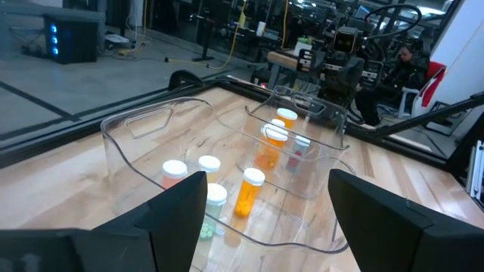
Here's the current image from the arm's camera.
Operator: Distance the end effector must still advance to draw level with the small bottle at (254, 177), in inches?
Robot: 6.7 inches
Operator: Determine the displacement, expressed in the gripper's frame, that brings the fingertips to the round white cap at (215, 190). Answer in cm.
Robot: left: 4.1 centimetres; down: 8.7 centimetres; forward: 13.2 centimetres
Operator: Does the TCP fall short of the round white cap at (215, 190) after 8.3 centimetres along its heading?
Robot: yes
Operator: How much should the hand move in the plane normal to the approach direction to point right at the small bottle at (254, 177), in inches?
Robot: right: 0.1 inches; down: 3.6 inches
